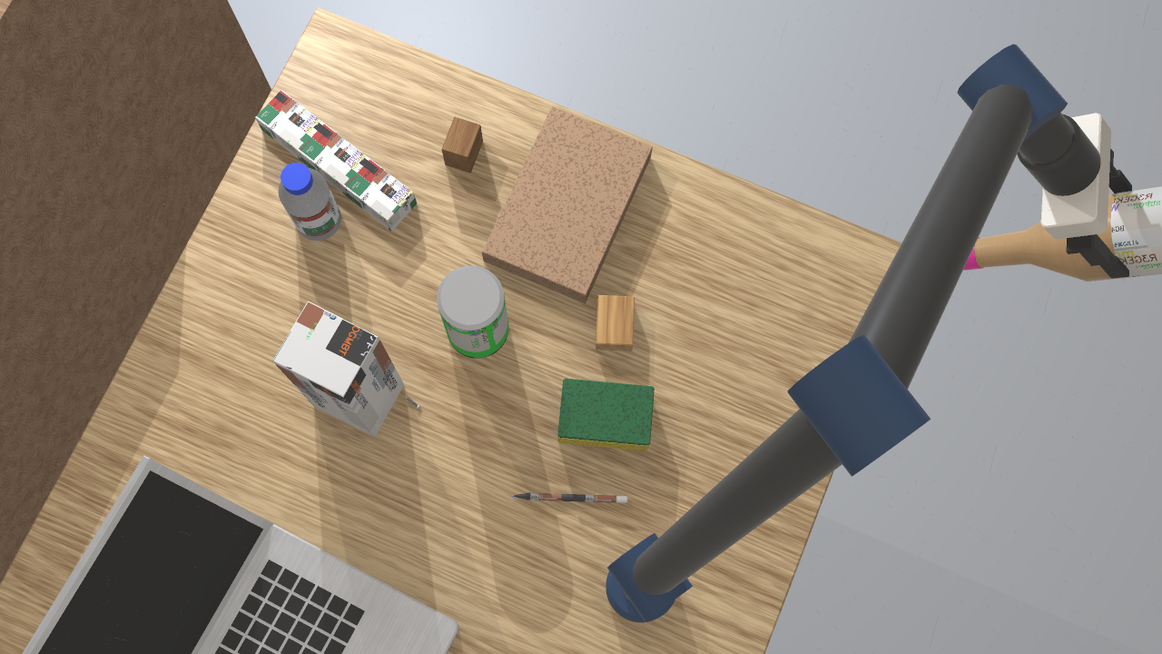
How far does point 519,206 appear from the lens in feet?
4.389

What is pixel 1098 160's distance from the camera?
996 millimetres

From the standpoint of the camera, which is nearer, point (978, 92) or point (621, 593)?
point (978, 92)

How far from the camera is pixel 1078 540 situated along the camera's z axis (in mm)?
2094

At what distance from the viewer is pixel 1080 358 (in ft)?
7.148

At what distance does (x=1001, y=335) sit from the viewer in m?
2.188

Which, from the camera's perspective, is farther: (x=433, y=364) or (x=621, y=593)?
(x=433, y=364)

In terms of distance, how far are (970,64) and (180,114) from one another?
147.0 cm

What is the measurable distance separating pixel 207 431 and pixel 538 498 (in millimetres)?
354

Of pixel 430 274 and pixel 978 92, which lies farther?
pixel 430 274

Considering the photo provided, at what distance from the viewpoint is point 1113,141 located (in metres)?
2.291

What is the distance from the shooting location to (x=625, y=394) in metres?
1.277

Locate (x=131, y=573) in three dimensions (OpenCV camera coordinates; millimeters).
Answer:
(-404, 221, 1117)

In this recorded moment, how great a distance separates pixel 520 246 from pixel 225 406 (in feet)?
1.157

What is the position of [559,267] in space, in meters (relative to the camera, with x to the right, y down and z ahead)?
(-0.023, -0.063, 1.320)

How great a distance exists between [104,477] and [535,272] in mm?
493

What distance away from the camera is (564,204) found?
1.339 meters
